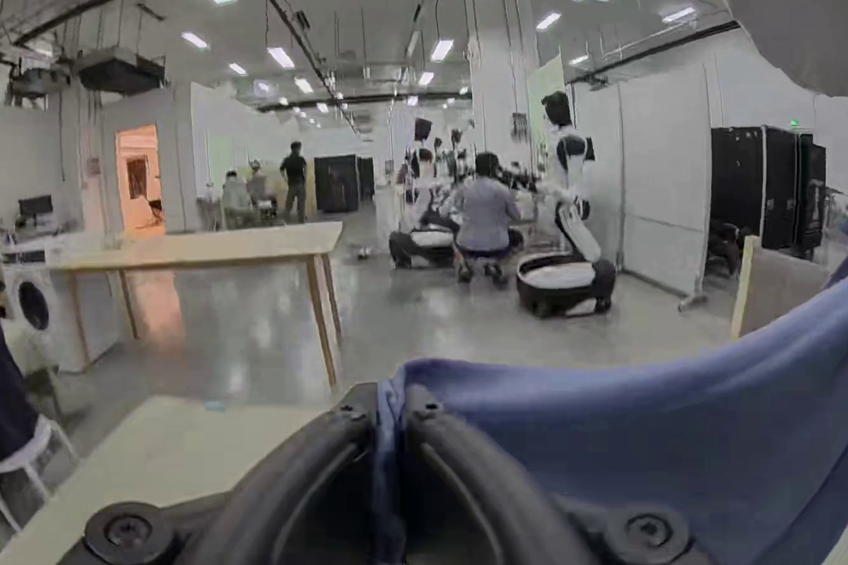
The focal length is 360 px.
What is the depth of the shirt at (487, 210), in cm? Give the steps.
Actual size ≈ 61.7 cm
Endpoints: (486, 177), (489, 252)
Apparent size = √((489 − 486)² + (252 − 177)²) = 75 px
Distance = focal length × actual size ÷ apparent size = 360 × 61.7 ÷ 75 = 296.2 cm
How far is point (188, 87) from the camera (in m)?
5.694
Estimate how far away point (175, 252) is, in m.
1.711
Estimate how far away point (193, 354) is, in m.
2.123
